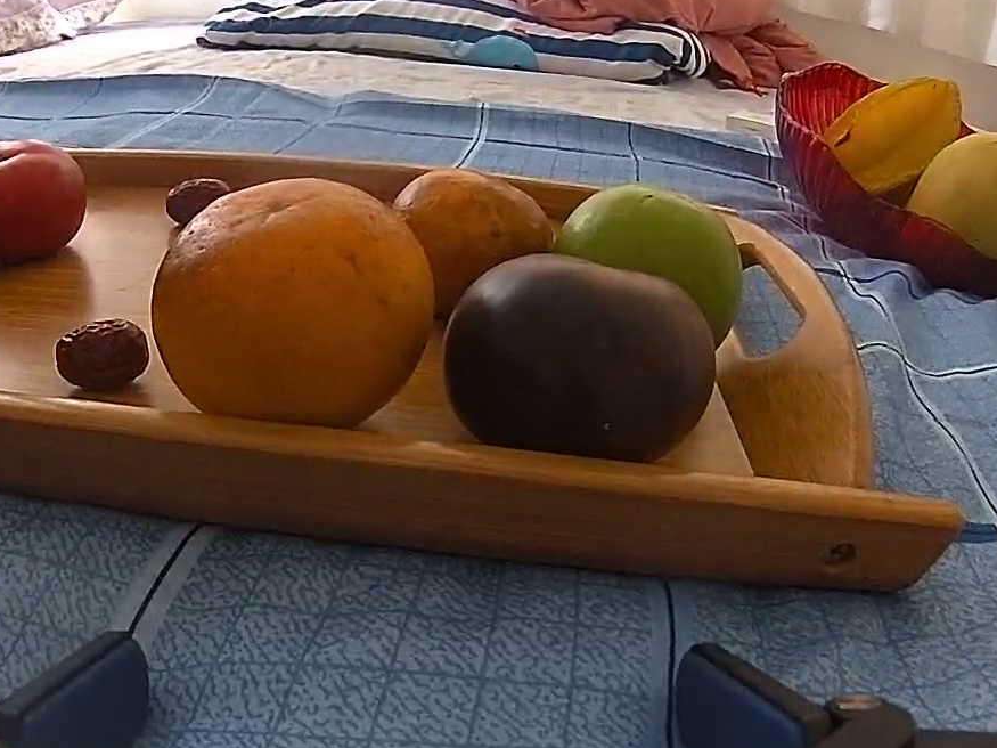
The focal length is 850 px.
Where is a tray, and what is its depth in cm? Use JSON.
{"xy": [762, 498], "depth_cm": 17.2}
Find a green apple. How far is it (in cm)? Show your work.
Location: (636, 226)
Opposite edges: (583, 202), (740, 291)
Size in pixels = √((740 − 583)² + (291 − 202)²) = 180 px
Actual size ≈ 5.3 cm
Depth = focal length × actual size ÷ size in pixels = 850 × 5.3 ÷ 180 = 25.0 cm
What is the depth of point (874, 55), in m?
1.397
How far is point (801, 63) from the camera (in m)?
1.262
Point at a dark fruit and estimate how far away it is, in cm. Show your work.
Location: (566, 355)
Opposite edges: (443, 340), (716, 372)
Size in pixels = √((716 − 443)² + (372 − 340)²) = 275 px
Actual size ≈ 6.4 cm
Depth = focal length × actual size ÷ size in pixels = 850 × 6.4 ÷ 275 = 19.8 cm
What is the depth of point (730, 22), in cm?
121.2
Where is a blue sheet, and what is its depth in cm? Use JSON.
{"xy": [357, 709], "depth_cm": 14.6}
